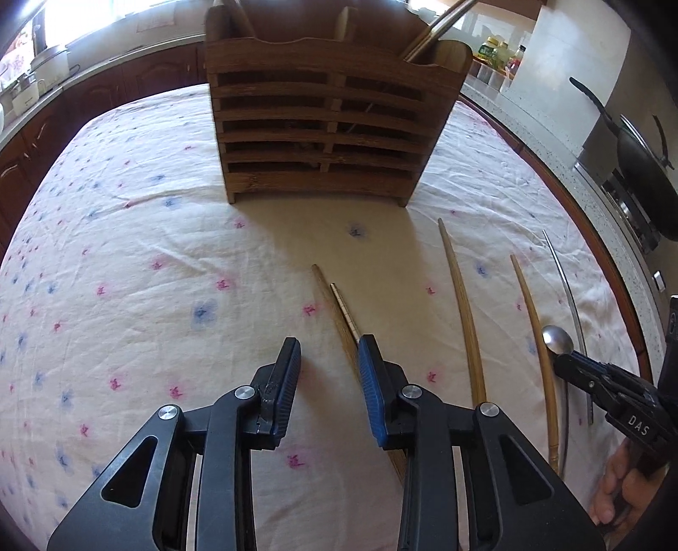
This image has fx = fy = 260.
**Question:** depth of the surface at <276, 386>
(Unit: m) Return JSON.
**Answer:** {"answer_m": 0.083}

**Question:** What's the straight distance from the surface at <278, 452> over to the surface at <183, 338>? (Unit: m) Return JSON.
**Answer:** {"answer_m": 0.075}

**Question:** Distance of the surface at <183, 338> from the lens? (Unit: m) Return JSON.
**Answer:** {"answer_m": 0.121}

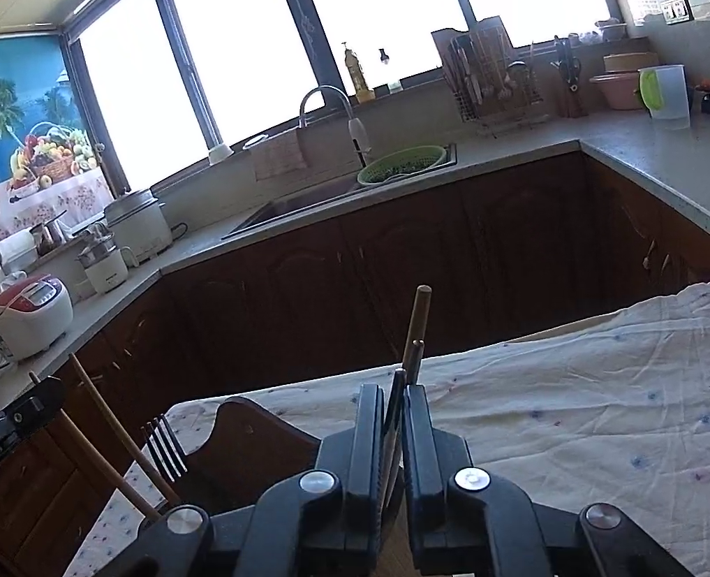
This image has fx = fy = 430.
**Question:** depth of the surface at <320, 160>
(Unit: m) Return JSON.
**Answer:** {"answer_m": 1.708}

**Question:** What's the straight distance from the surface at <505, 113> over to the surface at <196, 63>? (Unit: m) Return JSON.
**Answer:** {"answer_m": 1.507}

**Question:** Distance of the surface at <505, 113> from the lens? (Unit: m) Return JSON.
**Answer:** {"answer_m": 1.339}

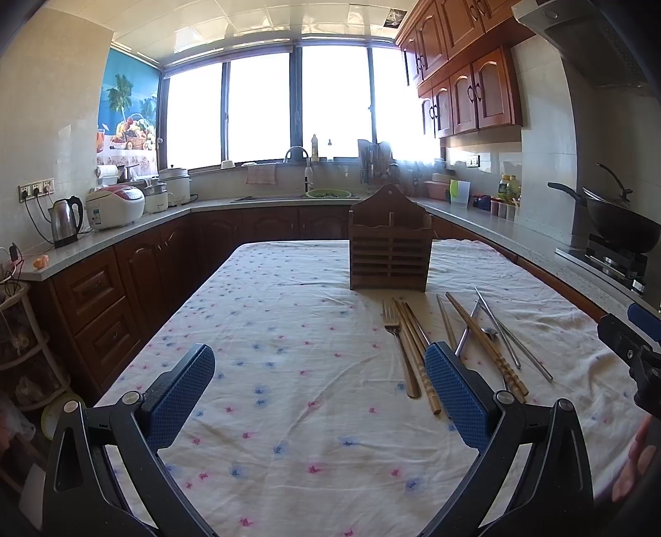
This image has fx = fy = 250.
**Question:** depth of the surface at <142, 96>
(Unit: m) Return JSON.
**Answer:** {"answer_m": 1.451}

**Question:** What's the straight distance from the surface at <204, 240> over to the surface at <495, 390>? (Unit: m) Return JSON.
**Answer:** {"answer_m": 1.671}

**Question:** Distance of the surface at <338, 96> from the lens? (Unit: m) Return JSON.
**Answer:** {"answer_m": 1.849}

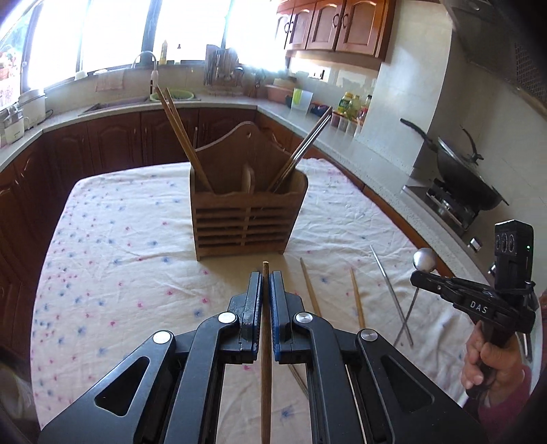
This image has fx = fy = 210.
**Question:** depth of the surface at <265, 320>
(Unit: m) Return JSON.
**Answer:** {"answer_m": 0.114}

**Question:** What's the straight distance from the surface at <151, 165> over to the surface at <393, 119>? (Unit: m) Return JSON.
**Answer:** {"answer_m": 1.369}

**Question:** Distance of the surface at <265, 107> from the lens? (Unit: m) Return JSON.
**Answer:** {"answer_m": 1.156}

